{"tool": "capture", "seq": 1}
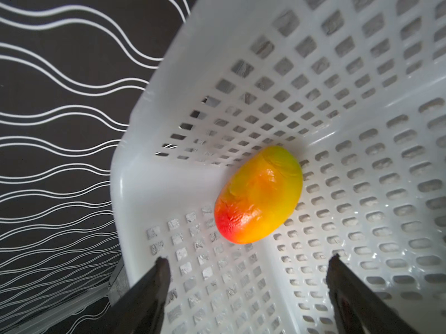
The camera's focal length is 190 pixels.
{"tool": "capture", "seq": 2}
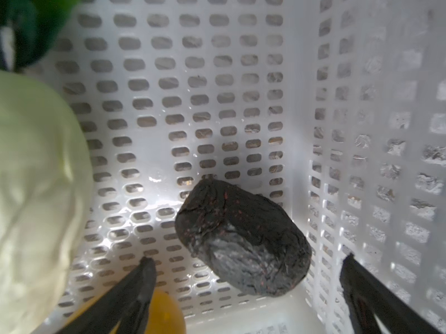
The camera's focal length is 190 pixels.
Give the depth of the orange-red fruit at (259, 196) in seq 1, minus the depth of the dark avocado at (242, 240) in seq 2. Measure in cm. 2.2 cm
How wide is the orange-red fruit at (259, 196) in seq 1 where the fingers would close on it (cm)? About 4.6 cm
